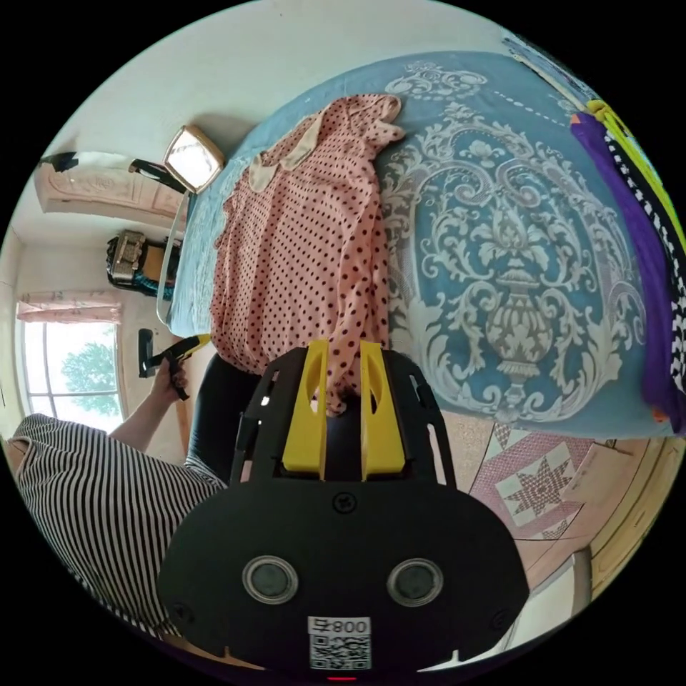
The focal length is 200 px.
Point [213, 476] has a depth from the camera of 32.4 centimeters.
Point [216, 479] has a depth from the camera of 32.2 centimeters.
Point [442, 289] has a depth from the camera of 17.9 centimeters.
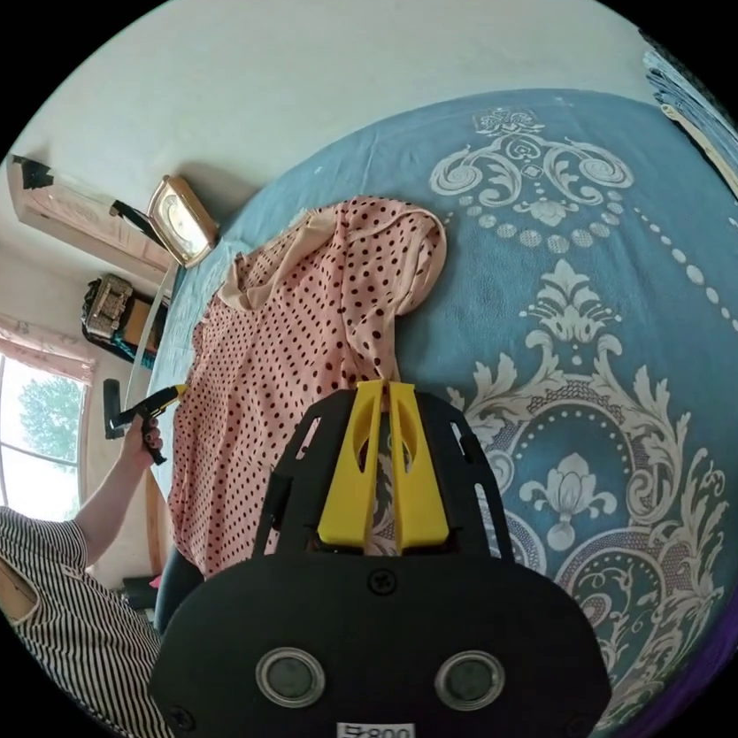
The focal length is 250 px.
Point [242, 472] has a depth from the camera of 26.7 centimeters.
Point [295, 294] has a depth from the camera of 29.2 centimeters.
Point [297, 321] has a depth from the camera of 27.7 centimeters.
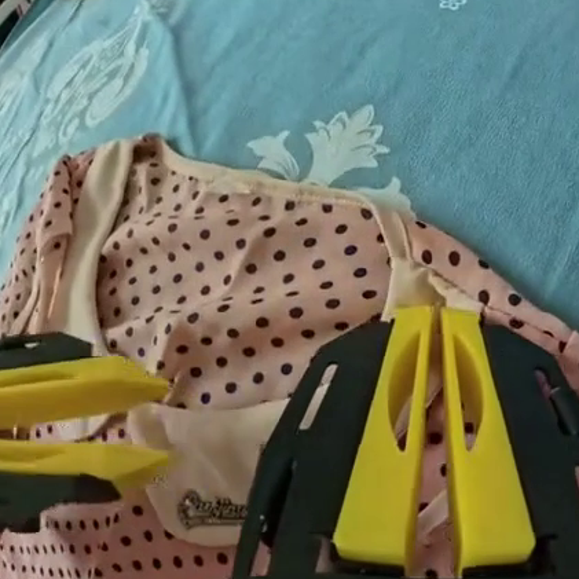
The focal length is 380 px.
Point [534, 312] has a depth from the camera of 14.0 centimeters.
Point [329, 267] has a depth from the camera of 19.6 centimeters.
Point [200, 361] has a depth from the camera of 20.5 centimeters.
